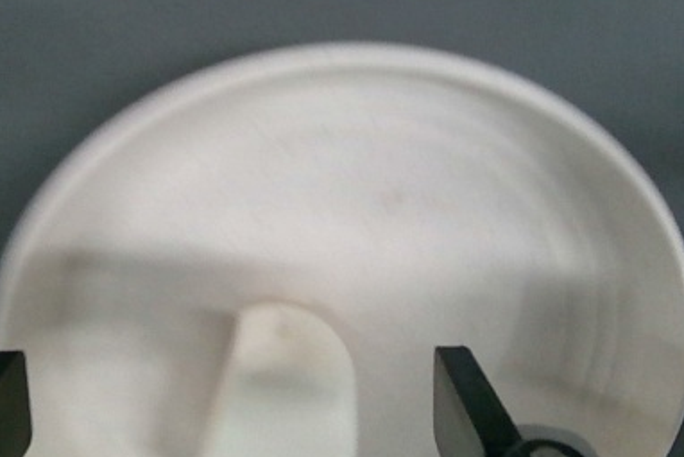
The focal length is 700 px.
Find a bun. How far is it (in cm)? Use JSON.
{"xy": [276, 420], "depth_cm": 20.5}
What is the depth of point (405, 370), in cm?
21.4
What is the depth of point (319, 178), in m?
0.20
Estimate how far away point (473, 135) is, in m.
0.19
